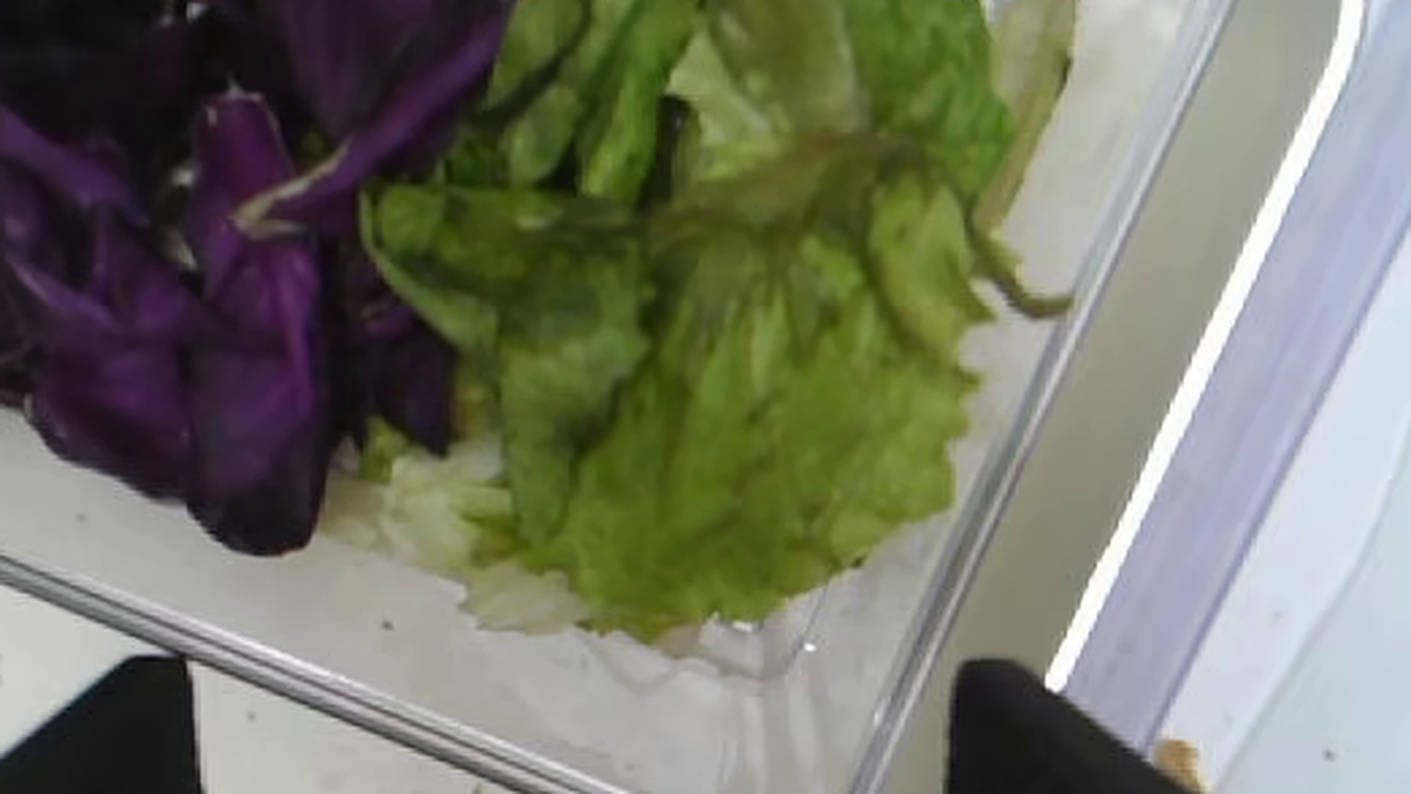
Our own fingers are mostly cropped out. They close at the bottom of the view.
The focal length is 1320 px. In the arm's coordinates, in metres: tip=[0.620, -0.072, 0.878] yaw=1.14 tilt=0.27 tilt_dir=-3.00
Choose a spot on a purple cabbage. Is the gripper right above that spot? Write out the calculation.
Purple cabbage: at (112, 142)
Where the gripper would land: (634, 581)
Error right in the image ≈ -0.076 m
Error up in the image ≈ 0.057 m
Image right, in the arm's axes = (cos(yaw), sin(yaw)) = (cos(1.14), sin(1.14)) = (0.418, 0.909)
Image up, in the arm's axes = (-sin(yaw), cos(yaw)) = (-0.909, 0.418)
Move = error right × image right + error up × image up = -0.076 × (0.418, 0.909) + 0.057 × (-0.909, 0.418) = (-0.084, -0.045) m
Goal = tip + move = (0.620, -0.072) + (-0.084, -0.045) = (0.536, -0.117) m
Distance to move = √((-0.084)² + (-0.045)²) = 0.095 m
Lined up (within 0.02 m)? 0.095 ≥ 0.02, so no
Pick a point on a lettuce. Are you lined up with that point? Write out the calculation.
Lettuce: at (732, 329)
Where the gripper would land: (634, 581)
Error right in the image ≈ 0.013 m
Error up in the image ≈ 0.034 m
Image right, in the arm's axes = (cos(yaw), sin(yaw)) = (cos(1.14), sin(1.14)) = (0.418, 0.909)
Image up, in the arm's axes = (-sin(yaw), cos(yaw)) = (-0.909, 0.418)
Move = error right × image right + error up × image up = 0.013 × (0.418, 0.909) + 0.034 × (-0.909, 0.418) = (-0.025, 0.026) m
Goal = tip + move = (0.620, -0.072) + (-0.025, 0.026) = (0.595, -0.046) m
Distance to move = √((-0.025)² + 0.026²) = 0.036 m
Lined up (within 0.02 m)? 0.036 ≥ 0.02, so no
